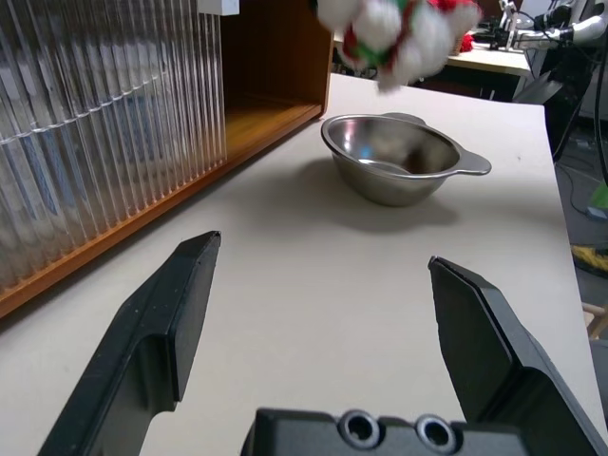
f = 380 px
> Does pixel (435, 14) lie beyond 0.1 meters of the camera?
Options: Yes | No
Yes
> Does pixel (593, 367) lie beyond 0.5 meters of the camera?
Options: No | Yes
No
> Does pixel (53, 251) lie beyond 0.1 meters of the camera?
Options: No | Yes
Yes
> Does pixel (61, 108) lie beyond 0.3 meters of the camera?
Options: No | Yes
No
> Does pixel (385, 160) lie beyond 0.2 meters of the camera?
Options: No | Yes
Yes
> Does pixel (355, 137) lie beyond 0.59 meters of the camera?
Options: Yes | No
No
